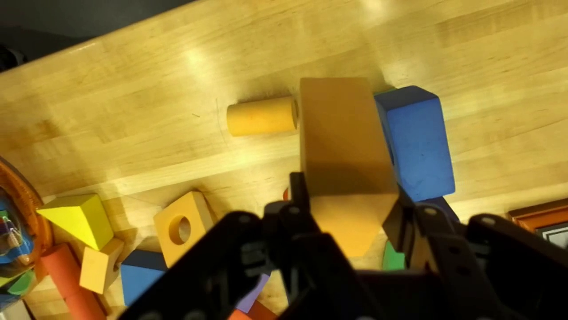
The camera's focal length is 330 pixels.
Give me the range from the camera to the spot at pixel [515, 70]. Roughly is fine.
Answer: Maybe 34 centimeters.
Where in the image can you see a wooden cylinder?
Answer: [262, 116]
Point to a blue block.
Answer: [421, 146]
